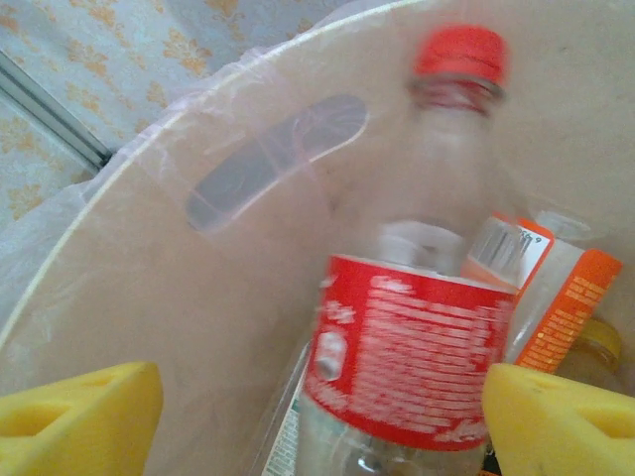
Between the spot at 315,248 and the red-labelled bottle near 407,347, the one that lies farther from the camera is the spot at 315,248.
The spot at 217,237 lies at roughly 0.166 metres from the camera.
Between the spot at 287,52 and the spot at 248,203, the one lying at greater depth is the spot at 248,203.
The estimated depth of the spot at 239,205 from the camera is 0.166 metres.
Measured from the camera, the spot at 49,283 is 0.113 metres away.
